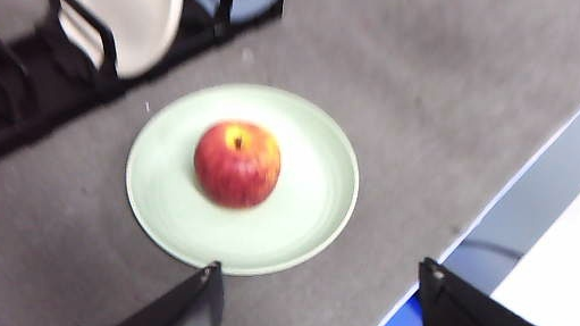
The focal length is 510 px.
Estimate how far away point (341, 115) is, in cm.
53.7
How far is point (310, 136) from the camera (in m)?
0.499
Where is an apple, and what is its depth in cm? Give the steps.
Location: (236, 161)
Edge pixels: (237, 120), (237, 208)
Size in the image = 208 - 120 = 88 px
True size ~ 7.3 cm
Depth = focal length * true size / size in the image = 510 * 7.3 / 88 = 42.3 cm
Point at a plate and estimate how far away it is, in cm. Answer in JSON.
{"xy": [303, 208], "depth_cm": 45.8}
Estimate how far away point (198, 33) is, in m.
0.551
